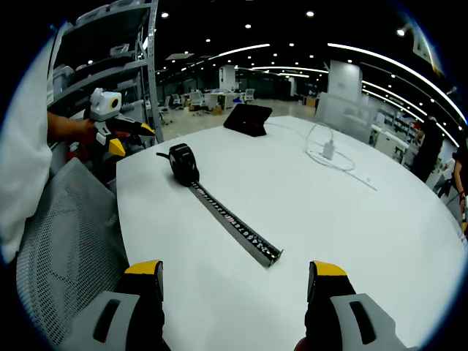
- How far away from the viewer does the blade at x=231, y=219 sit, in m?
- About 0.249m.
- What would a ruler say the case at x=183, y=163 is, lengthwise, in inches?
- Around 3.9in, longest side.
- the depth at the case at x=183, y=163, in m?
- Estimated at 0.327m.
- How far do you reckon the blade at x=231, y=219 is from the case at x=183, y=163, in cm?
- About 17.1cm.
